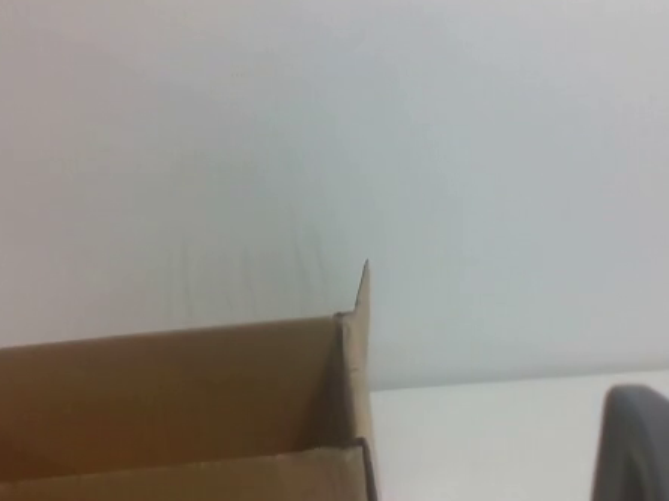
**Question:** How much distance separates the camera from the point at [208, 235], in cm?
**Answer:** about 74.4 cm

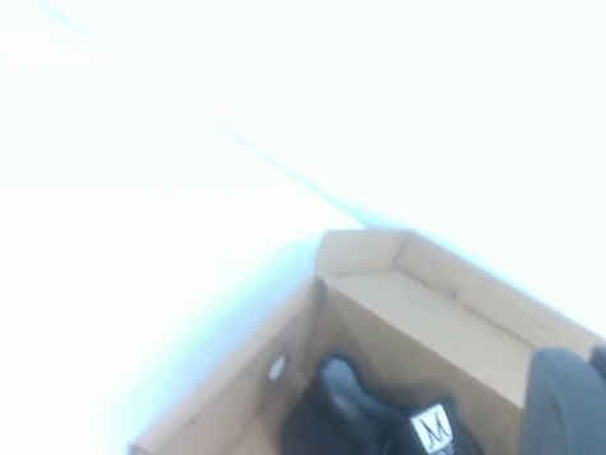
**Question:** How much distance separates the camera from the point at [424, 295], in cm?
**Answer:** about 75.8 cm

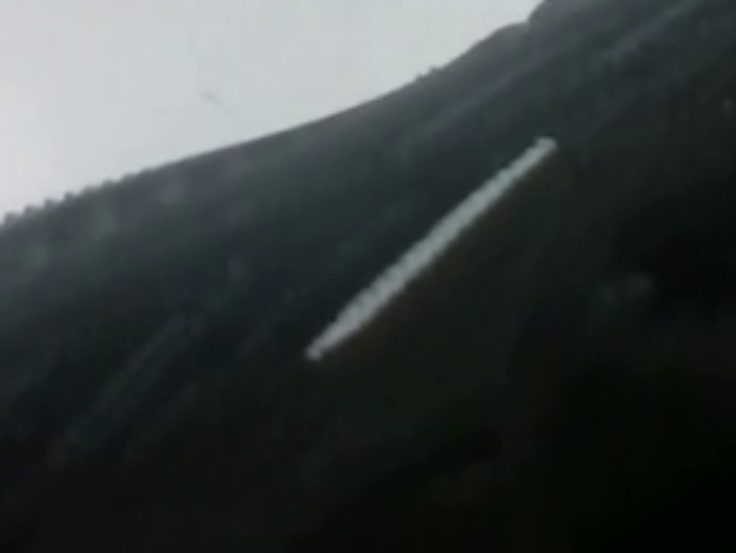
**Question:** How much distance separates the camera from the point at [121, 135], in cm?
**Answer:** about 38.6 cm

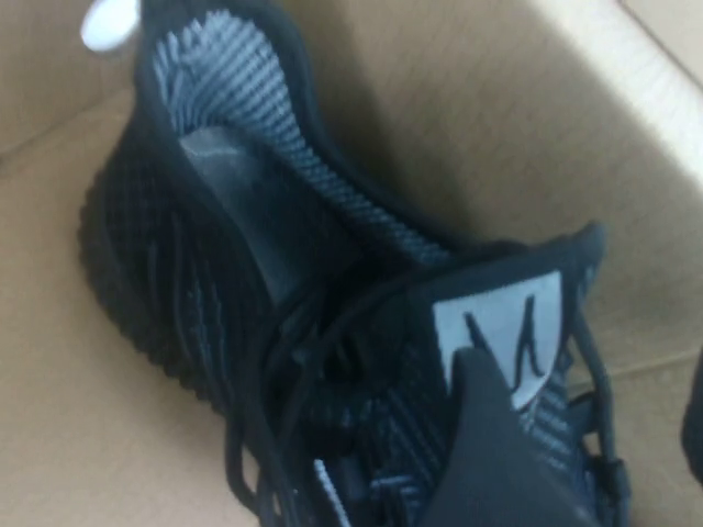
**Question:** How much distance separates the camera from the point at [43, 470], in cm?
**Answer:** about 20.5 cm

